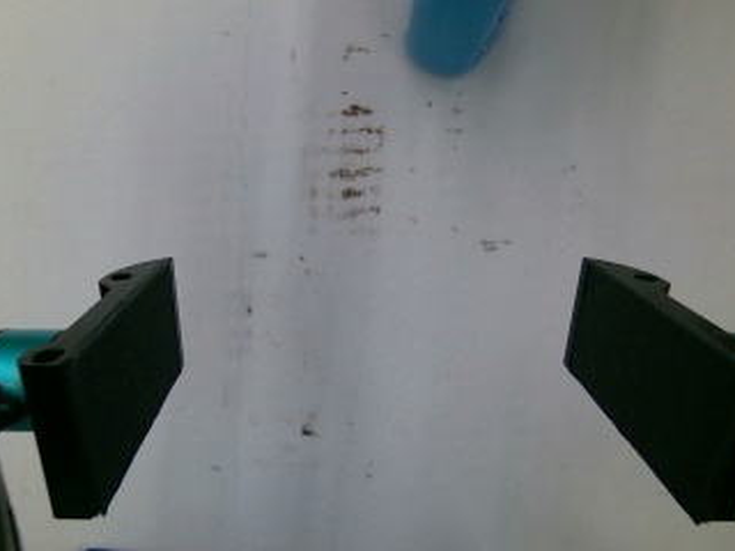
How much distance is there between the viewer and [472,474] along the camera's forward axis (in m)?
0.28

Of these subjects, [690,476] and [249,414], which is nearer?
[690,476]

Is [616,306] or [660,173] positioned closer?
[616,306]

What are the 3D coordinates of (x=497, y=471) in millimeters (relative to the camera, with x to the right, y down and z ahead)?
(70, 108, 278)

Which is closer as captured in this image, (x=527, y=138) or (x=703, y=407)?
(x=703, y=407)

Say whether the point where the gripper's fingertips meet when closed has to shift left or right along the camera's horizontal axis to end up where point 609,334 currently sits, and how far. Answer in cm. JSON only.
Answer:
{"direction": "right", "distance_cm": 4.4}

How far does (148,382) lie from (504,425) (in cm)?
22.9

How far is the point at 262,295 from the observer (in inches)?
10.75

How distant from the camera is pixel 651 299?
87mm

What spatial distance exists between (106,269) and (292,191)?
116 mm

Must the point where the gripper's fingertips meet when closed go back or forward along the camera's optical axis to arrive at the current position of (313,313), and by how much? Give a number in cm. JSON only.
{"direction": "forward", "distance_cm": 16.1}

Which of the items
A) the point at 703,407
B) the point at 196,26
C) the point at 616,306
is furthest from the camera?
the point at 196,26

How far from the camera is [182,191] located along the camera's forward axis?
0.27m

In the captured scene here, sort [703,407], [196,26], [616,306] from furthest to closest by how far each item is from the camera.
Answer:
[196,26], [616,306], [703,407]

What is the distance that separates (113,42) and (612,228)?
292mm

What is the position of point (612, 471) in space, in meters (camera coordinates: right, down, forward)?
(0.132, 0.106, 0.279)

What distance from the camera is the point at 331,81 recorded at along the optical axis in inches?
10.60

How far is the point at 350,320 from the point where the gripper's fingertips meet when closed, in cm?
16.3

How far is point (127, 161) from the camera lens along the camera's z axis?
269mm

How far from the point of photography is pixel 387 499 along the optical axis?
0.28 metres

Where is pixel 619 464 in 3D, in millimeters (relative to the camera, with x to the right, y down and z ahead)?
(135, 103, 279)

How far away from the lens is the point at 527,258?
27.4cm

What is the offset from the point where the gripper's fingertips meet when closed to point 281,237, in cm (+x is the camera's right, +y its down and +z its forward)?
(-5.0, -2.7, 15.9)

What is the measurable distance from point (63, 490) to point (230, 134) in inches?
9.08

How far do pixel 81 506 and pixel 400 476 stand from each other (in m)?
0.23

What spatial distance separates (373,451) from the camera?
27.7 cm

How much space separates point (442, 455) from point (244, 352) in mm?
123
